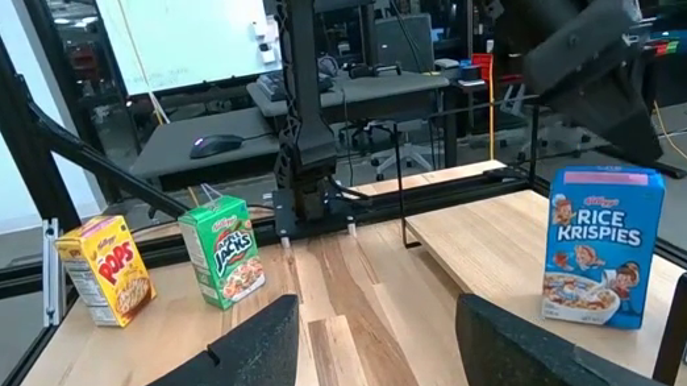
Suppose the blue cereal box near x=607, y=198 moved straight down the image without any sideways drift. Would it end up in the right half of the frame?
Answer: yes
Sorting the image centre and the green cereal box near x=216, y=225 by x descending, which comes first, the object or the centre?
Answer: the centre
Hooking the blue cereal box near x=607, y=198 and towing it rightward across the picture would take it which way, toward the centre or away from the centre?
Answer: away from the centre
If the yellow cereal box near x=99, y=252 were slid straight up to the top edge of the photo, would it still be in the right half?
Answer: no
